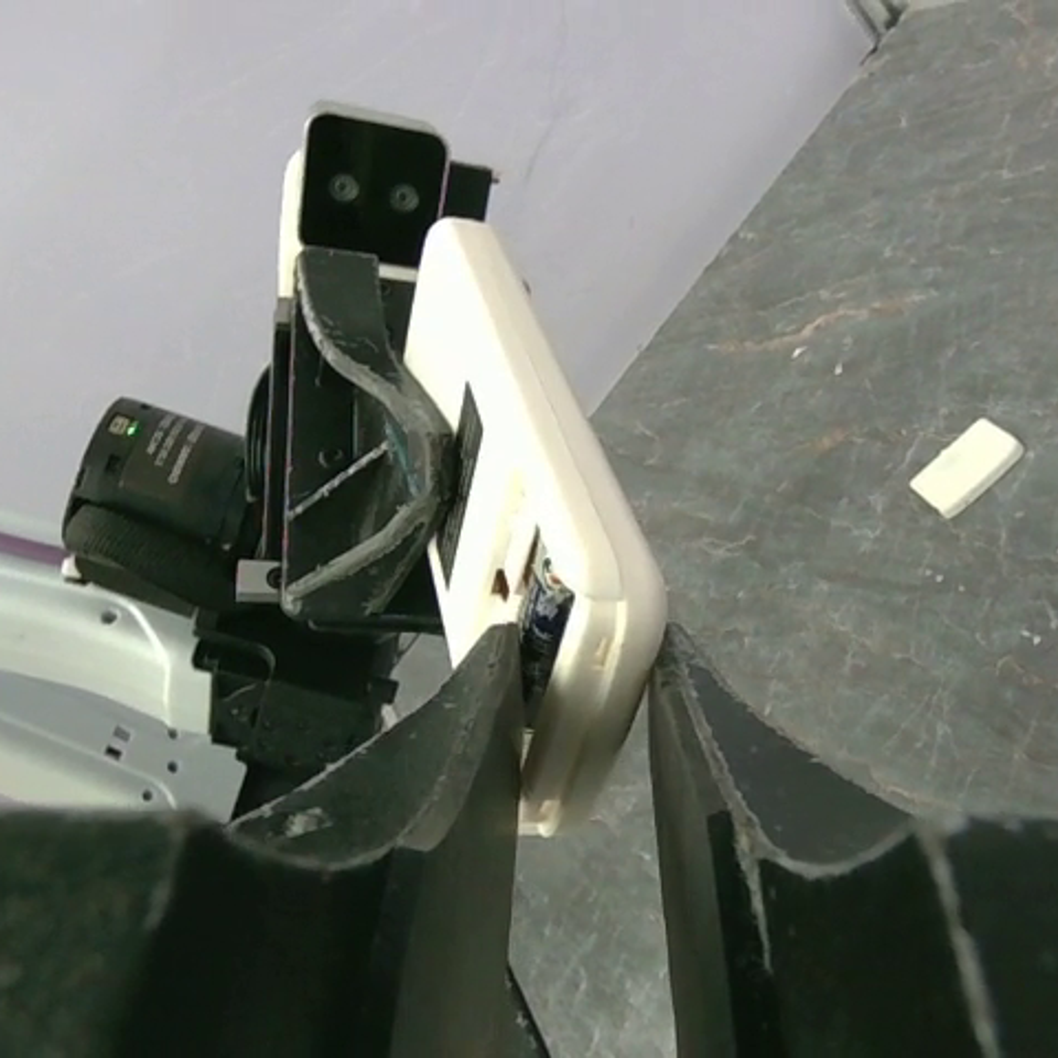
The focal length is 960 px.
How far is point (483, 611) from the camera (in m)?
0.16
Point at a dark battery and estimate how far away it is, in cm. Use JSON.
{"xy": [545, 600], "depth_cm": 13.4}
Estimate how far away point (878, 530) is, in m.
0.48
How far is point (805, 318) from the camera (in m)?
0.64
